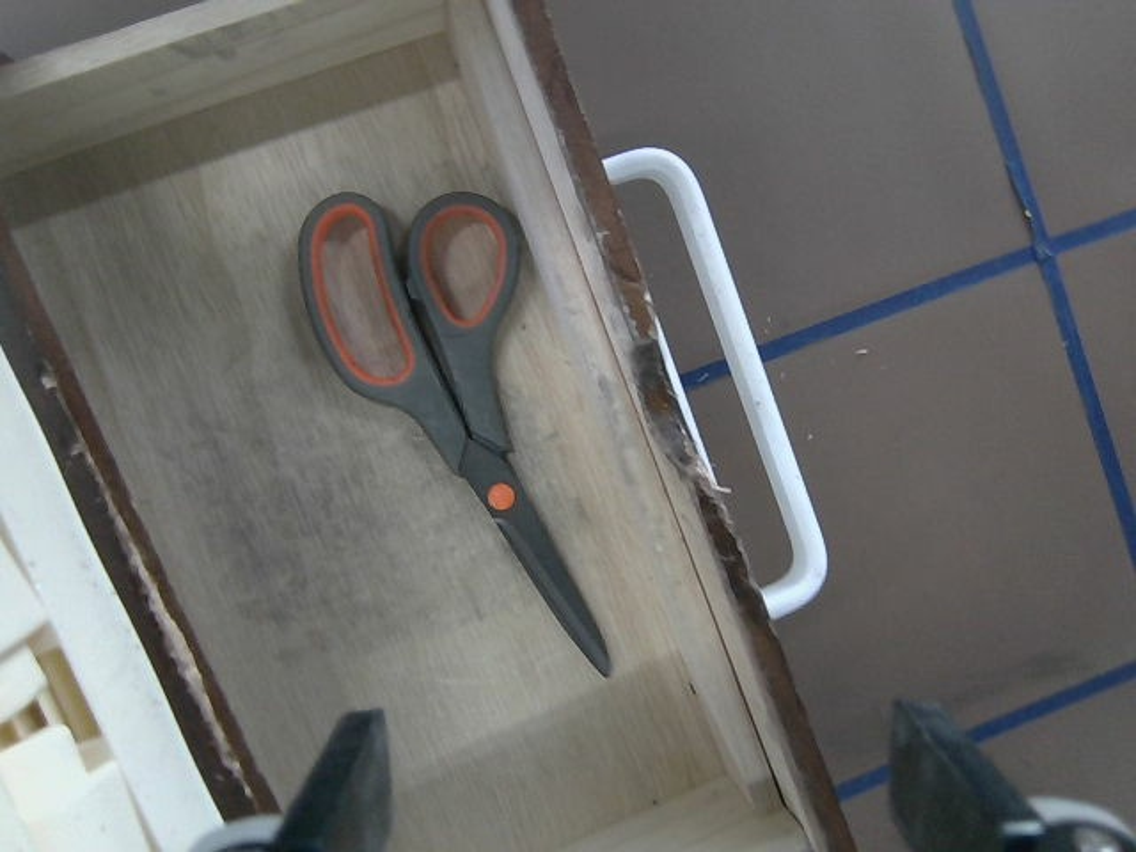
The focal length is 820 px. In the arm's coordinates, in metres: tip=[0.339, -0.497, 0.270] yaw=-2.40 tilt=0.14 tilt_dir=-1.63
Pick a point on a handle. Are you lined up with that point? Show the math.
Handle: pixel (645, 164)
Going straight down, the gripper lands at: (568, 583)
Offset right in the picture: about 0.024 m
Offset up in the picture: about 0.142 m
Picture right, in the arm's axes = (cos(yaw), sin(yaw)) = (cos(-2.40), sin(-2.40)) = (-0.737, -0.675)
Picture up, in the arm's axes = (-sin(yaw), cos(yaw)) = (0.675, -0.737)
Move = offset right * picture right + offset up * picture up = 0.024 * (-0.737, -0.675) + 0.142 * (0.675, -0.737) = (0.078, -0.121) m
Target = tip + move = (0.339, -0.497) + (0.078, -0.121) = (0.417, -0.618) m
Distance to move = sqrt(0.078^2 + (-0.121)^2) = 0.144 m
Lined up (within 0.02 m)? 0.144 >= 0.02, so no
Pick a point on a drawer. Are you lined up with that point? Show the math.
Drawer: pixel (306, 568)
Going straight down, the gripper lands at: (568, 583)
Offset right in the picture: about -0.095 m
Offset up in the picture: about 0.009 m
Picture right, in the arm's axes = (cos(yaw), sin(yaw)) = (cos(-2.40), sin(-2.40)) = (-0.737, -0.675)
Picture up, in the arm's axes = (-sin(yaw), cos(yaw)) = (0.675, -0.737)
Move = offset right * picture right + offset up * picture up = -0.095 * (-0.737, -0.675) + 0.009 * (0.675, -0.737) = (0.076, 0.057) m
Target = tip + move = (0.339, -0.497) + (0.076, 0.057) = (0.415, -0.440) m
Distance to move = sqrt(0.076^2 + 0.057^2) = 0.095 m
Lined up (within 0.02 m)? 0.095 >= 0.02, so no
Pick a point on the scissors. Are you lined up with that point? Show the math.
Scissors: pixel (423, 359)
Going straight down, the gripper lands at: (568, 583)
Offset right in the picture: about -0.050 m
Offset up in the picture: about 0.083 m
Picture right, in the arm's axes = (cos(yaw), sin(yaw)) = (cos(-2.40), sin(-2.40)) = (-0.737, -0.675)
Picture up, in the arm's axes = (-sin(yaw), cos(yaw)) = (0.675, -0.737)
Move = offset right * picture right + offset up * picture up = -0.050 * (-0.737, -0.675) + 0.083 * (0.675, -0.737) = (0.093, -0.027) m
Target = tip + move = (0.339, -0.497) + (0.093, -0.027) = (0.432, -0.524) m
Distance to move = sqrt(0.093^2 + (-0.027)^2) = 0.097 m
Lined up (within 0.02 m)? 0.097 >= 0.02, so no
